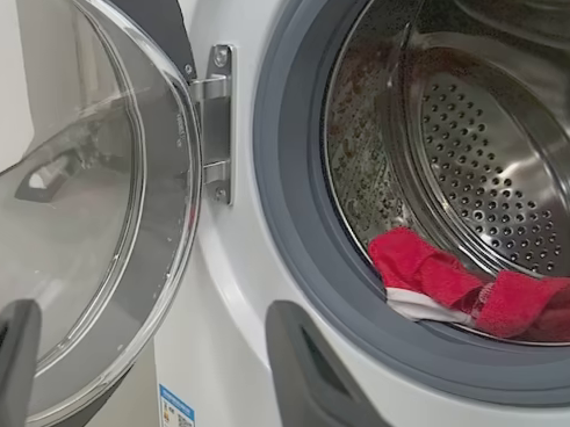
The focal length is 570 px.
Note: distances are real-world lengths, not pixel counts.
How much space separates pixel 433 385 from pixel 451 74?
41.7 cm

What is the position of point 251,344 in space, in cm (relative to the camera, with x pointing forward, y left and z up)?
(52.6, 3.1, -11.9)

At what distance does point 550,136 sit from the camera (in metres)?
0.698

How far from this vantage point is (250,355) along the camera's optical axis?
1.741 feet

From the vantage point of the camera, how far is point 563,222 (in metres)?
0.714

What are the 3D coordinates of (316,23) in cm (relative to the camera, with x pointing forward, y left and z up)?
(43.4, -2.1, 13.7)

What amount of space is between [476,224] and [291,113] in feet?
1.229

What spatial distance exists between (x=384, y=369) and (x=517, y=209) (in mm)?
356

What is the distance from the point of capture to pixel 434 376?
0.436m

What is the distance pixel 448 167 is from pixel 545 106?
124 millimetres

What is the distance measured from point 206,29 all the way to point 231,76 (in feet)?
0.146

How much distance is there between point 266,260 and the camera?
515 mm

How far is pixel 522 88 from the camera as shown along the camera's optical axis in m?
0.699

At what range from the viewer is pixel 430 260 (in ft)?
1.669

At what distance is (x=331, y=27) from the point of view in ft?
1.498

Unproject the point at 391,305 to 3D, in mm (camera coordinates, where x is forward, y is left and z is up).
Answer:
(504, -84, -77)

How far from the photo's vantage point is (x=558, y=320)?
454mm

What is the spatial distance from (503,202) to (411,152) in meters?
0.120
